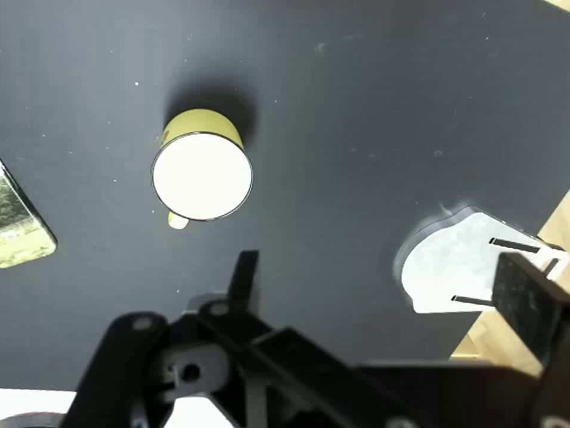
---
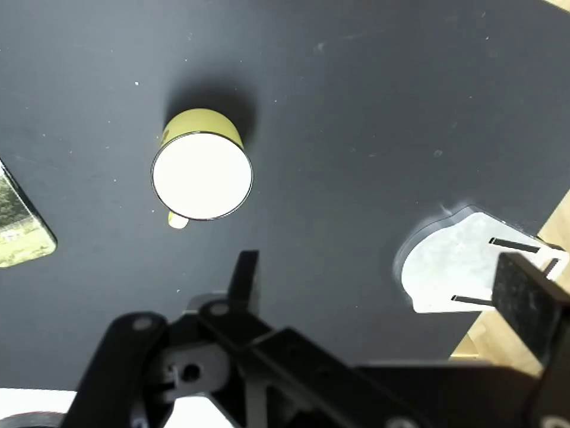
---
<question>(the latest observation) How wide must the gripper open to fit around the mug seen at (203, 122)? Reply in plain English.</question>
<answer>Side to side, the width of the mug seen at (203, 122) is about 0.092 meters.</answer>
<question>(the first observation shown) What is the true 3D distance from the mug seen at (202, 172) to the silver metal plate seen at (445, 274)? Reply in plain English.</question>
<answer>The actual distance between the mug seen at (202, 172) and the silver metal plate seen at (445, 274) is close to 0.408 meters.</answer>
